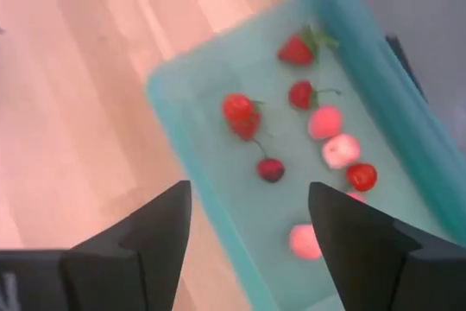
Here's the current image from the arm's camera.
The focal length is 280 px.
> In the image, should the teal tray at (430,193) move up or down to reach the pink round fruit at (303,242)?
down
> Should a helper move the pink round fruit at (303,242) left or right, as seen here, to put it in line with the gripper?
left
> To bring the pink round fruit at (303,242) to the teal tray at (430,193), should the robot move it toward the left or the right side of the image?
right
